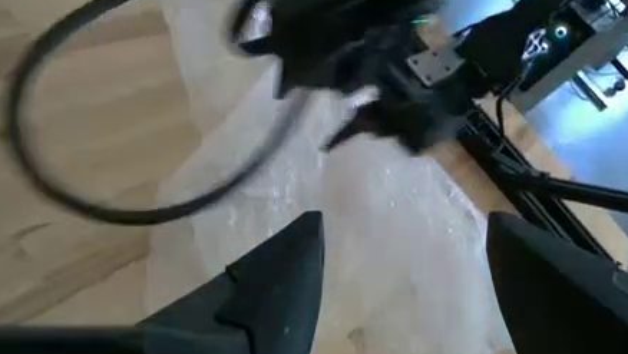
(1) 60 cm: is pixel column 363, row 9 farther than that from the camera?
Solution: No
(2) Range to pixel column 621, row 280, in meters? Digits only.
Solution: 0.067
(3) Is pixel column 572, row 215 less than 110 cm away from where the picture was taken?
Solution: Yes
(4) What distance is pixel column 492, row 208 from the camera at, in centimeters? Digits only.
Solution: 59.7
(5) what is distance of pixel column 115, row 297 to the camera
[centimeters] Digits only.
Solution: 37.2
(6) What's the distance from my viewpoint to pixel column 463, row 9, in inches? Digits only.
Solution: 99.5
